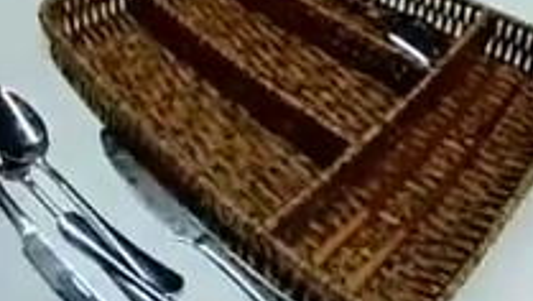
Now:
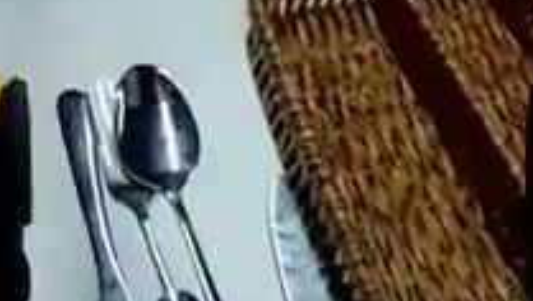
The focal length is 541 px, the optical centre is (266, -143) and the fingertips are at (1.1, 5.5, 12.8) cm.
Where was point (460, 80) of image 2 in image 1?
[205, 38]
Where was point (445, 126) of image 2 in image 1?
[201, 67]
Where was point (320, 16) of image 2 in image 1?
[96, 28]
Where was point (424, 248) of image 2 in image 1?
[214, 140]
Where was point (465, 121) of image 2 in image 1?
[214, 60]
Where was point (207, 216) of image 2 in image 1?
[66, 166]
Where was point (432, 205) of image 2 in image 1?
[208, 114]
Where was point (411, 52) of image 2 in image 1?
[165, 30]
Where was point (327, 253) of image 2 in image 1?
[152, 163]
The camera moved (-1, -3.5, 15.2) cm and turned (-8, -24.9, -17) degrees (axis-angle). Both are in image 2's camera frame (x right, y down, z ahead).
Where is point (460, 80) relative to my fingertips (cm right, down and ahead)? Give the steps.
In image 1: (205, 38)
Lens distortion: too large to triangulate
Depth ≈ 23.8 cm
Right of the camera ≈ 9.5 cm
Down from the camera ≈ 11.0 cm
Offset = (right, down, depth) - fingertips = (9.5, 11.0, 23.8) - (1.1, 5.5, 12.8) = (8.4, 5.5, 11.0) cm
Between the fingers? no
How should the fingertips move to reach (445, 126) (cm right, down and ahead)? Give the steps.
In image 1: (201, 67)
Lens distortion: too large to triangulate
Depth ≈ 24.5 cm
Right of the camera ≈ 9.2 cm
Down from the camera ≈ 14.0 cm
Offset = (right, down, depth) - fingertips = (9.2, 14.0, 24.5) - (1.1, 5.5, 12.8) = (8.1, 8.5, 11.7) cm
Between the fingers? no
